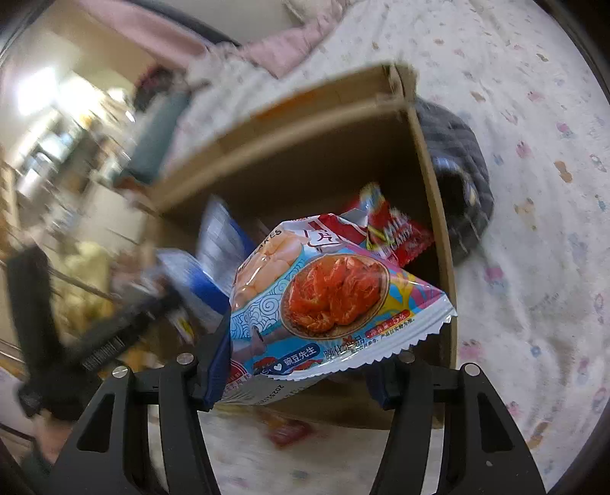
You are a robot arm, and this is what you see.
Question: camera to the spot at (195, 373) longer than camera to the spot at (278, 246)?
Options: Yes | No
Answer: No

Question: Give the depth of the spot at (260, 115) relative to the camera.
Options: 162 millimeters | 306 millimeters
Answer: 306 millimeters

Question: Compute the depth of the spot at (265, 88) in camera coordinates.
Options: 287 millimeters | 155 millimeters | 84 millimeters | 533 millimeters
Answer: 533 millimeters

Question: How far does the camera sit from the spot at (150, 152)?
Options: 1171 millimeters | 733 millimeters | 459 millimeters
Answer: 459 millimeters

